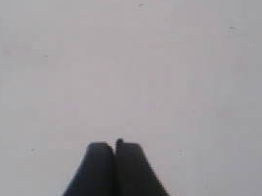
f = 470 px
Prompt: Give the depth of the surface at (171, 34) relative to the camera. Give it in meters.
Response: 0.346 m

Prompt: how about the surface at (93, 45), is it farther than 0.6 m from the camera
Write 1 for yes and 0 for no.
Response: 0

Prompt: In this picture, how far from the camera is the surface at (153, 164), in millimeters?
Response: 274 mm

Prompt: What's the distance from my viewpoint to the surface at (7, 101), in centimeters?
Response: 30.4 cm

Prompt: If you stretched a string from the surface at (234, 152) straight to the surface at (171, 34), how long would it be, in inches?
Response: 4.2 in

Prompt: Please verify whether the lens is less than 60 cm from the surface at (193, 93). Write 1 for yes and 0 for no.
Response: 1

